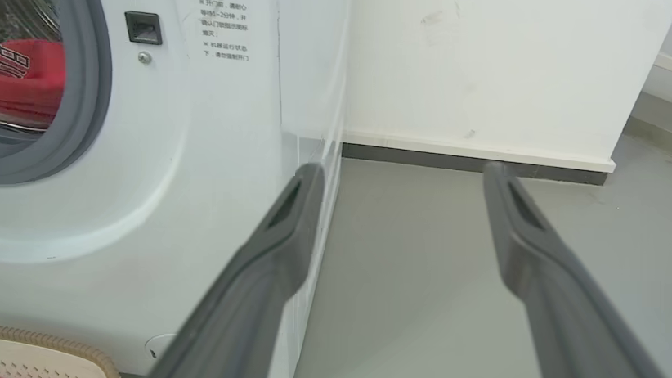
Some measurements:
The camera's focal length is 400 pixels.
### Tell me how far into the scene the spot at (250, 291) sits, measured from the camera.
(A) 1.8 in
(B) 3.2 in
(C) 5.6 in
(B) 3.2 in

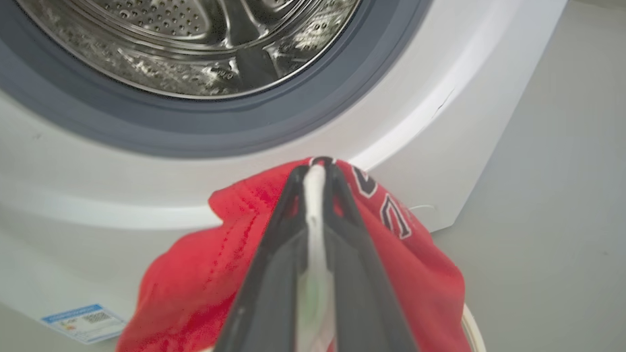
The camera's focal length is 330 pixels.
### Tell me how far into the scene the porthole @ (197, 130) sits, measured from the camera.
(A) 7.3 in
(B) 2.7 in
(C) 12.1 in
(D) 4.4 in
(C) 12.1 in

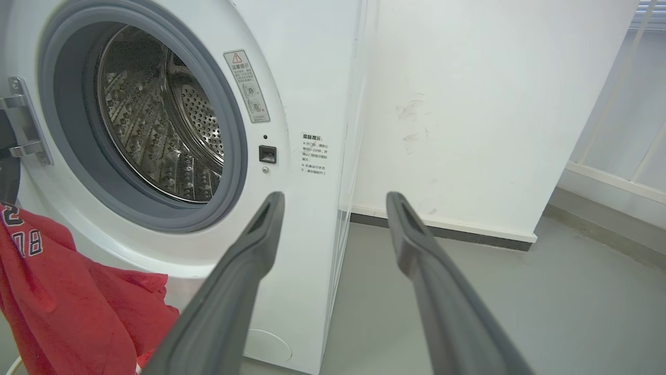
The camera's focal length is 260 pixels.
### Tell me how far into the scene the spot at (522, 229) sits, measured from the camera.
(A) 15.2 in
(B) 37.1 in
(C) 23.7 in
(B) 37.1 in

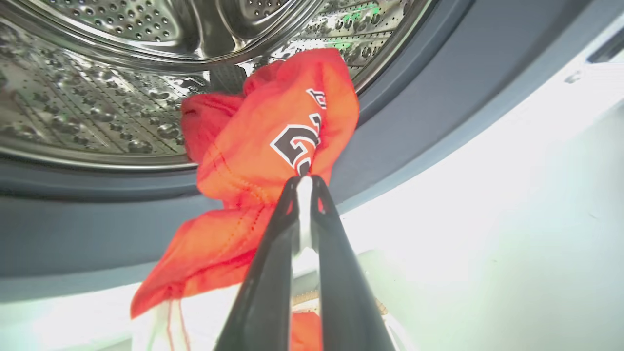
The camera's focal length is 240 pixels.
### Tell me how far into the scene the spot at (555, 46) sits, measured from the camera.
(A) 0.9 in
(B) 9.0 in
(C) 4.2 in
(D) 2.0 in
(C) 4.2 in

